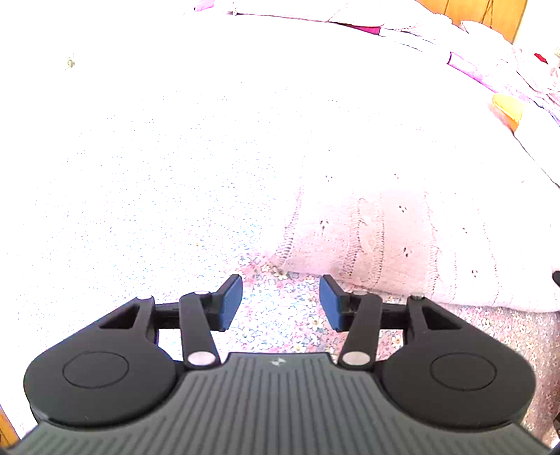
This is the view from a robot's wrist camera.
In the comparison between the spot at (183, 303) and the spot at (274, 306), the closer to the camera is the spot at (183, 303).
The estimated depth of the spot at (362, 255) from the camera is 19.1 centimeters.
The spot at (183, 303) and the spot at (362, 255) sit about 14.1 centimeters from each other.
